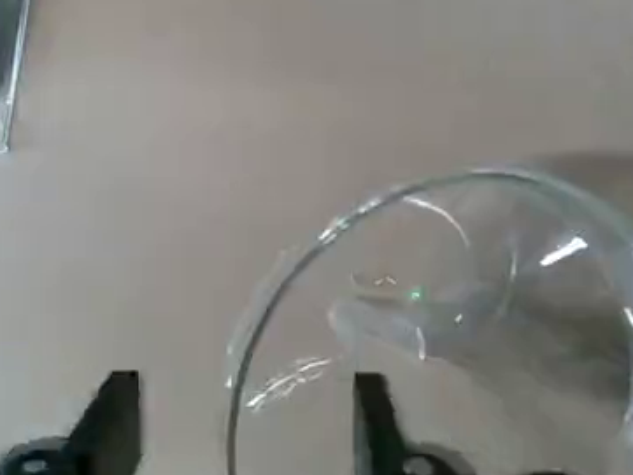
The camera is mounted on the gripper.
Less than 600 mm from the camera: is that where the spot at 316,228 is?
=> yes
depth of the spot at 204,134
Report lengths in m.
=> The camera is 0.288 m from the spot at 204,134.
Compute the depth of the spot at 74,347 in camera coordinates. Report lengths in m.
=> I'd say 0.449 m.
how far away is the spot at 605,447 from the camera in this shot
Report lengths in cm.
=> That's 20.3 cm.
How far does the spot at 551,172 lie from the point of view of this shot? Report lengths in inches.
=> Somewhere near 7.4 in.
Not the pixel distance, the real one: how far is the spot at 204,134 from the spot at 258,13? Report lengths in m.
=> Approximately 0.063 m.
